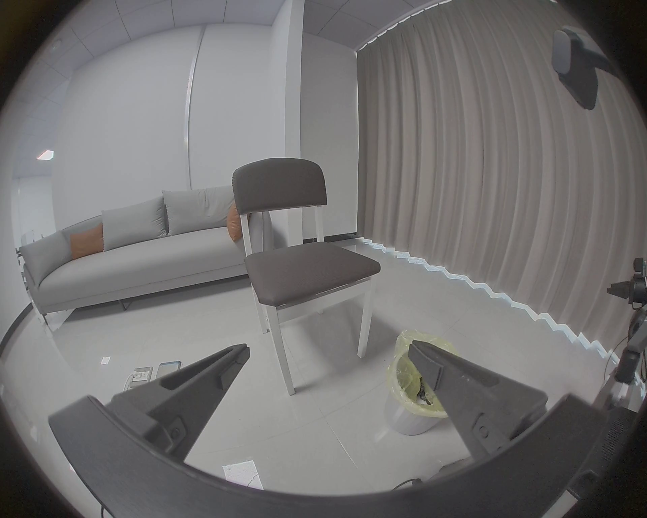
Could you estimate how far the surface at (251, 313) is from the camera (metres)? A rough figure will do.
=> 1.0 m.
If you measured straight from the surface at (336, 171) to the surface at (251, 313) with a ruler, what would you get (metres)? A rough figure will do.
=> 1.9 m.
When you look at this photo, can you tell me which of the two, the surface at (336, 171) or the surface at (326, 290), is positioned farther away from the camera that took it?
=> The surface at (336, 171).
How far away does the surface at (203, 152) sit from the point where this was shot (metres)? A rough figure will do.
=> 1.3 m.
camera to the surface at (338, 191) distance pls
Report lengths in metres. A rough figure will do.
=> 2.2 m.
